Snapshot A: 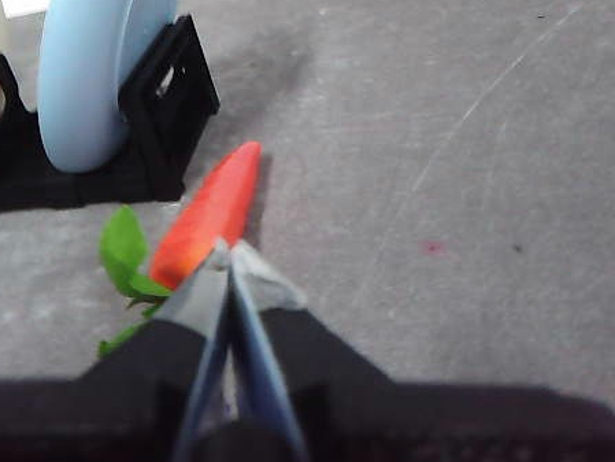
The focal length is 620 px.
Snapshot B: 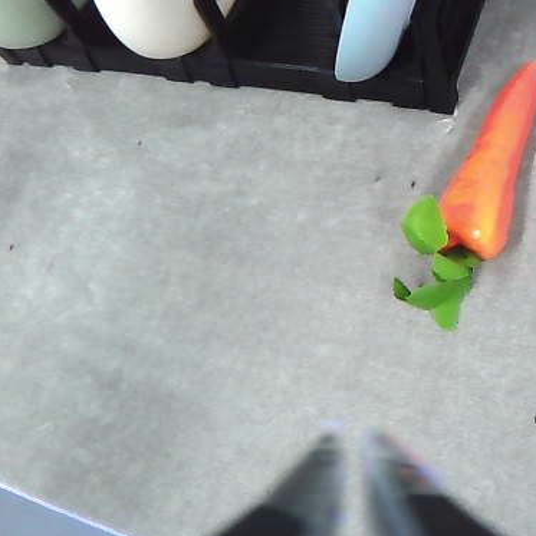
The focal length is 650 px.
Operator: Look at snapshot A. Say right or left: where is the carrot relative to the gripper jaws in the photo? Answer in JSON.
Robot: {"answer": "left"}
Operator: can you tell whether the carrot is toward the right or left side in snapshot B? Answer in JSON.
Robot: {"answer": "right"}
